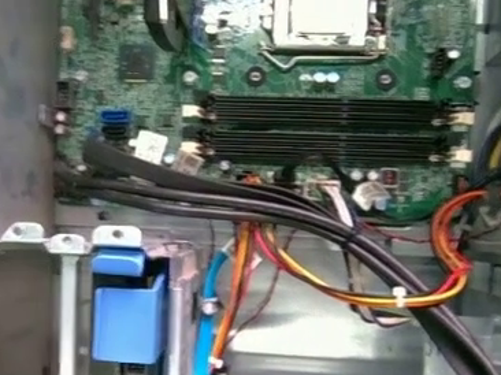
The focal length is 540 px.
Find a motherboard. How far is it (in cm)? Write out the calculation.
Position in the image: (301, 55)
Opposite edges: (60, 57), (474, 74)
Apparent size = √((474 − 60)² + (74 − 57)²) = 414 px
True size ≈ 24.8 cm
Depth = focal length × true size ÷ apparent size = 540 × 24.8 ÷ 414 = 32.3 cm
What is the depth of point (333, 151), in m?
0.315
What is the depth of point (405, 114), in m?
0.312
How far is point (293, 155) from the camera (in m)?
0.318
